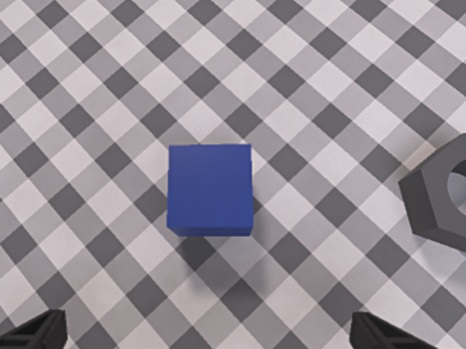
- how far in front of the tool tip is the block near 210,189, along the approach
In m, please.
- Roughly 0.034 meters.
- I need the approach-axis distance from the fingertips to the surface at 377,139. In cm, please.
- Looks like 6.9 centimeters.
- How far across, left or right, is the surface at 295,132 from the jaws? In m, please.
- 0.040 meters right to line up with the surface at 295,132.
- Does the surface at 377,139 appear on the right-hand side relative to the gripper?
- yes
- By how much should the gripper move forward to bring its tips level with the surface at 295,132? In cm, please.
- Approximately 7.4 centimeters.
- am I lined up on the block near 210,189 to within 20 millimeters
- no
